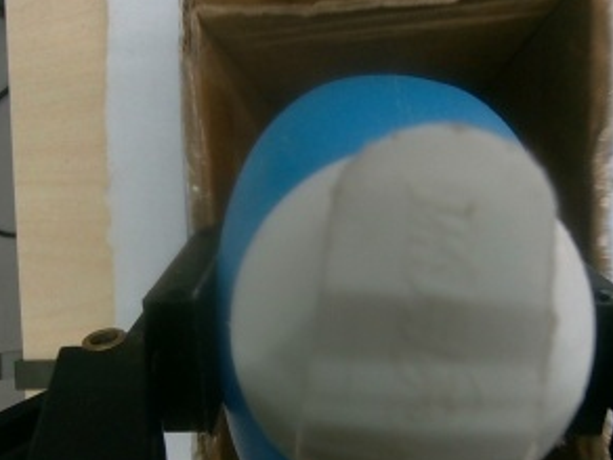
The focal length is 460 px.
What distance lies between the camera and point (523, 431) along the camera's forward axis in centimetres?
6.0

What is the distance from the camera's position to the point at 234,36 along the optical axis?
120 mm

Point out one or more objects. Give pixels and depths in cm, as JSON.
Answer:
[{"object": "blue bottle", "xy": [402, 290], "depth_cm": 6.1}]

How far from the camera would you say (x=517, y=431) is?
0.198ft

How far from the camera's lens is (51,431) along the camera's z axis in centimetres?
5.6

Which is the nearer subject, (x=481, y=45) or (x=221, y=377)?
(x=221, y=377)

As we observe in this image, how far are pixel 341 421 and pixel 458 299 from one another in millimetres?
23

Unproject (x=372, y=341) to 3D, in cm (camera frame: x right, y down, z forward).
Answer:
(0.9, 1.5, 6.1)

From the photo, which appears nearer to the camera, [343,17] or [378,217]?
[378,217]

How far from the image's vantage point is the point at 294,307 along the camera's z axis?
6.4 cm

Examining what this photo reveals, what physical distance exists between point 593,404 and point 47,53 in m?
0.354

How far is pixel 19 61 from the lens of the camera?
0.312 meters

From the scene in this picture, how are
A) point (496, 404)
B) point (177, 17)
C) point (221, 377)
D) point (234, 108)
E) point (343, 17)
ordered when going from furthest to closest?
point (177, 17) → point (234, 108) → point (343, 17) → point (221, 377) → point (496, 404)

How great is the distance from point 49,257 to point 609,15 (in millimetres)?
320

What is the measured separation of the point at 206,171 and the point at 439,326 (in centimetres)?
8.2

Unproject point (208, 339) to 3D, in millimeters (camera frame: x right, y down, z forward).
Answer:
(-17, 19, 79)

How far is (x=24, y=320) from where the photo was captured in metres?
0.304

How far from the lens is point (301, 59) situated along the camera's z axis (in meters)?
0.132
